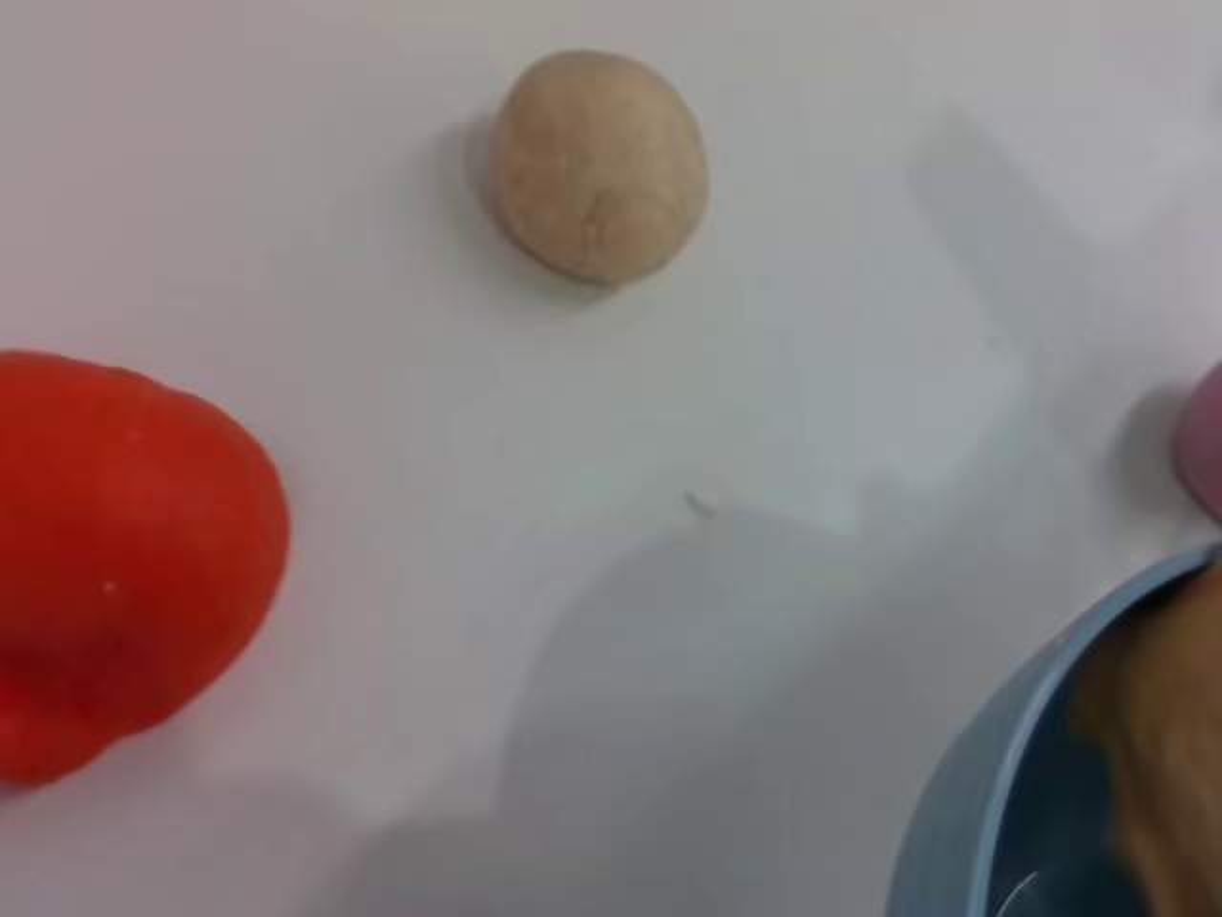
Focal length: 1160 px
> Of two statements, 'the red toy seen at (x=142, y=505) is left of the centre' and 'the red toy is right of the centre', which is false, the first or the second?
the second
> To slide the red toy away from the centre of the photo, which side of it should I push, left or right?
right
